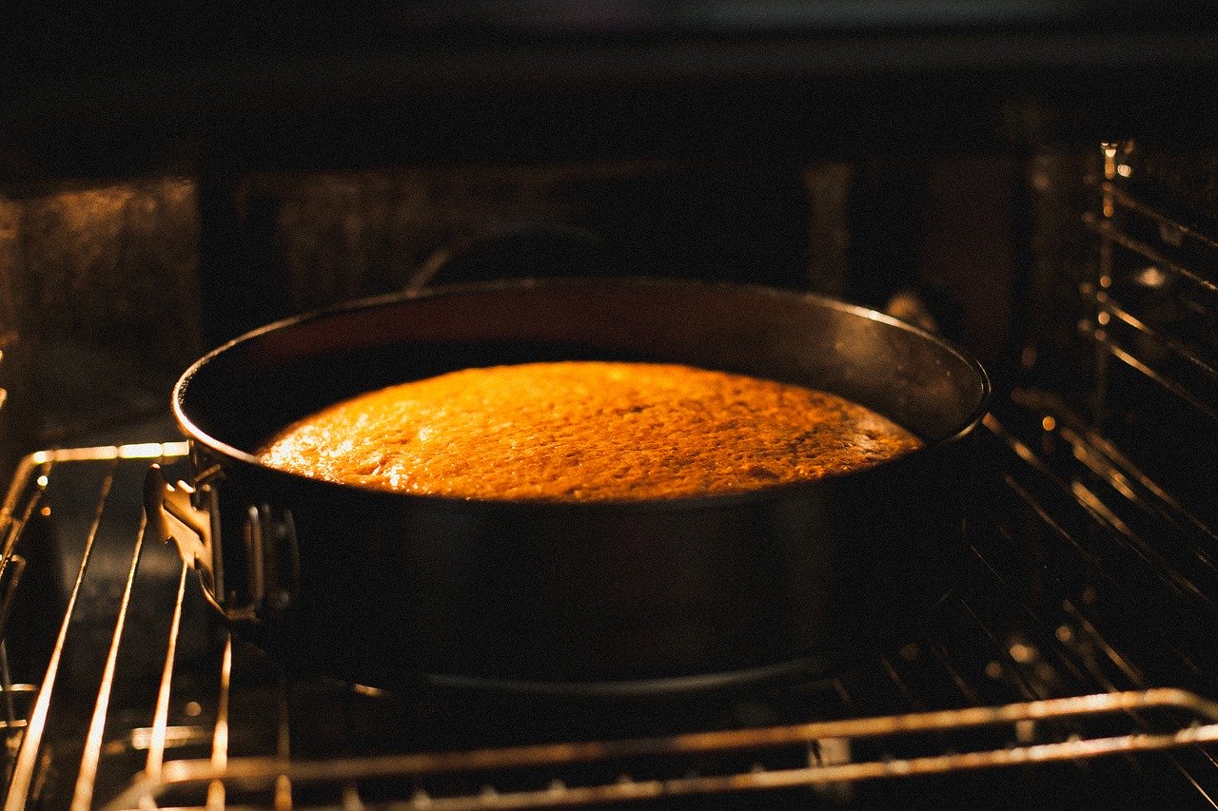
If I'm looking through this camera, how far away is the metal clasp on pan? 0.578 metres.
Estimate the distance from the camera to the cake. 0.637 metres.
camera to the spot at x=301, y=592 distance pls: 0.552 metres.
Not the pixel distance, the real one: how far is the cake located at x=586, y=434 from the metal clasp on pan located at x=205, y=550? 0.130 metres.
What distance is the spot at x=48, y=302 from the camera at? 0.769 metres.
